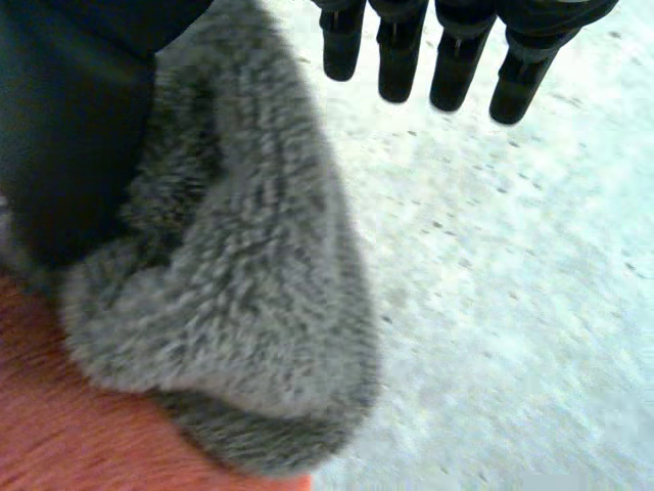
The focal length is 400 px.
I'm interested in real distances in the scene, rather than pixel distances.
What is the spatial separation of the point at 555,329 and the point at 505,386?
10.4cm

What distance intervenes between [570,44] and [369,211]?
0.415 meters

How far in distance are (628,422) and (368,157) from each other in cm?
49.1

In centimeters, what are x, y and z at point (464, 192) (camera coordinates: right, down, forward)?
(19.3, -6.8, 55.2)

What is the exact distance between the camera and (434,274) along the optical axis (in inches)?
20.86

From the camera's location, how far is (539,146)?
0.575 m

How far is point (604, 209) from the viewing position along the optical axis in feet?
1.868

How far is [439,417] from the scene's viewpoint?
50.2cm

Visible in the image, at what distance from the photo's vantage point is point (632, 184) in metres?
0.580

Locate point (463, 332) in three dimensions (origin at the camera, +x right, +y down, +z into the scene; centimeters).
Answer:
(18.2, 11.8, 52.2)

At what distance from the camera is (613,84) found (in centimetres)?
60.4

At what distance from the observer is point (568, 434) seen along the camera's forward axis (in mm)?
514

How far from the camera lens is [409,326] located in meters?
0.516

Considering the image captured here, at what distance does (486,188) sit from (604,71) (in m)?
0.279

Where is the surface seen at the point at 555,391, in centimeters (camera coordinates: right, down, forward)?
(30.3, 19.5, 52.1)

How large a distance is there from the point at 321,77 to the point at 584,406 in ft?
1.846

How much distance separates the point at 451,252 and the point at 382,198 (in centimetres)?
11.6

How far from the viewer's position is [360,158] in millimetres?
545
